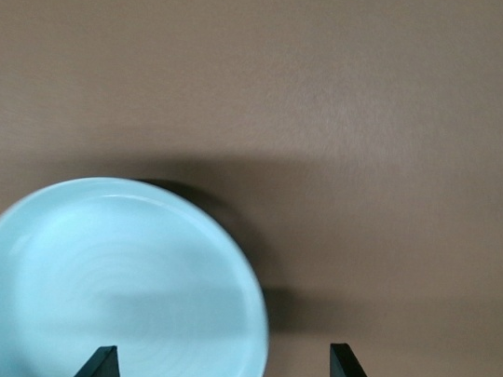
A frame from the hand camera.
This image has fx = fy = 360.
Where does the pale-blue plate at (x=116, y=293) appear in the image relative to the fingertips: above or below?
Above

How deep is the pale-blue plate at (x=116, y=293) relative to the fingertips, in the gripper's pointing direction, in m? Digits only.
0.064

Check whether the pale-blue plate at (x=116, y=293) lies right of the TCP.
No

